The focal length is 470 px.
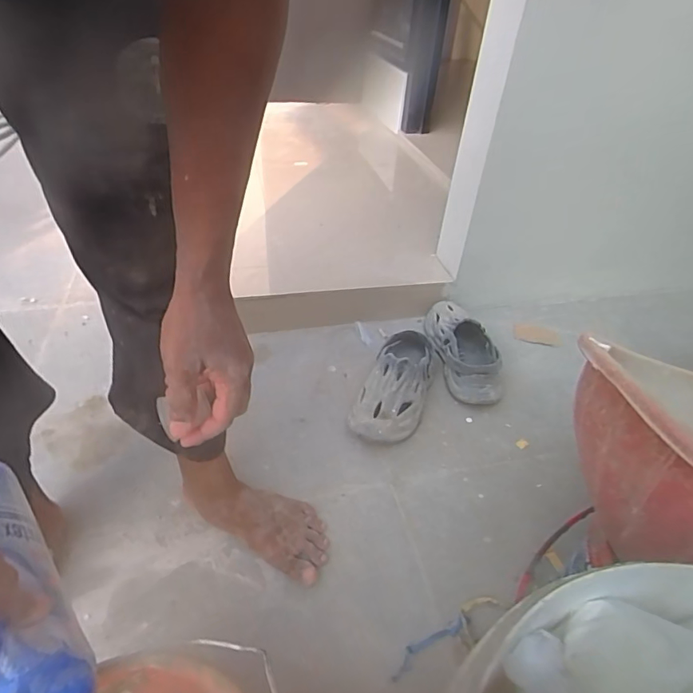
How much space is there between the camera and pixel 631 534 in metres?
0.39

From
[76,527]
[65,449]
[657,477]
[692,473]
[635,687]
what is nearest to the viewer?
[635,687]

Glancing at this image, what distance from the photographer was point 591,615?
286 mm

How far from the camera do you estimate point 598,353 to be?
0.42 m

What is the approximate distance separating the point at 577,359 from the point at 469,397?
26.0 centimetres

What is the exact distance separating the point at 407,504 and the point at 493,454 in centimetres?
18.1

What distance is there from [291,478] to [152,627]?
26.2 centimetres

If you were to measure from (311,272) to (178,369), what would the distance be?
961 millimetres

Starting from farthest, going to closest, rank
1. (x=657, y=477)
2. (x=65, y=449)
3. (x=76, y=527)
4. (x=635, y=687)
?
(x=65, y=449) → (x=76, y=527) → (x=657, y=477) → (x=635, y=687)

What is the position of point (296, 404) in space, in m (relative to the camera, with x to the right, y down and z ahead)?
(-0.091, 0.106, 0.852)

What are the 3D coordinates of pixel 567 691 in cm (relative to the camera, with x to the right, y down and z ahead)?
(12.5, 19.5, 26.4)

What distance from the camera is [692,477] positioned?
325 mm

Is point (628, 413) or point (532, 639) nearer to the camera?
point (532, 639)

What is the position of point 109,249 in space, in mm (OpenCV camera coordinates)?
(-236, -97, 464)

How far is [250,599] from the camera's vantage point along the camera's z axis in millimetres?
595

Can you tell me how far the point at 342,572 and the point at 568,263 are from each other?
35.90 inches

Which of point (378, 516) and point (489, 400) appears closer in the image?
point (378, 516)

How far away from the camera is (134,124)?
419 mm

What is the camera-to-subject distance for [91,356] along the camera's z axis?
3.082 ft

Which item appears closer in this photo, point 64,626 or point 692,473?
point 692,473

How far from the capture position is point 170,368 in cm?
35.9

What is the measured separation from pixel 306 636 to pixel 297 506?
6.66 inches

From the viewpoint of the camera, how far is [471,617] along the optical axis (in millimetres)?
584
